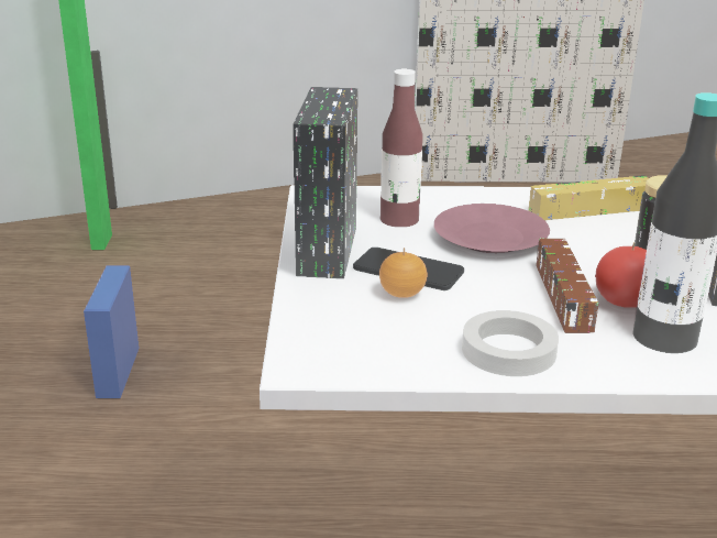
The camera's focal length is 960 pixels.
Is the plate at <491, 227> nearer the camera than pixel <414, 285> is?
Nope.

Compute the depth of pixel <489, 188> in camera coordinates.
Approximately 1.61 m.

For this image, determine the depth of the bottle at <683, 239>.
Approximately 1.09 m.

